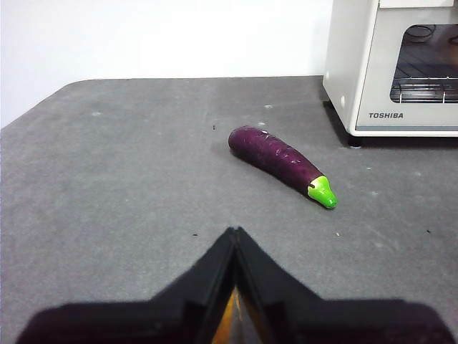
### Does the TCP fall short of the eggplant near [275, 155] after 10 centimetres along its heading? Write 1 for yes and 0 for no.
1

### What's the planar correction from the current tool axis to the oven near [358, 72], in centimeters? Use signs: + is left and down.
-14.5, -4.7

### 10 centimetres forward along the gripper axis — would that still leave it short of the oven near [358, 72]? Write 1 for yes and 0 for no.
1

### What is the lateral distance, with direction, from the gripper tips to the eggplant near [275, 155], in centimeters? Positive means left.
-4.6

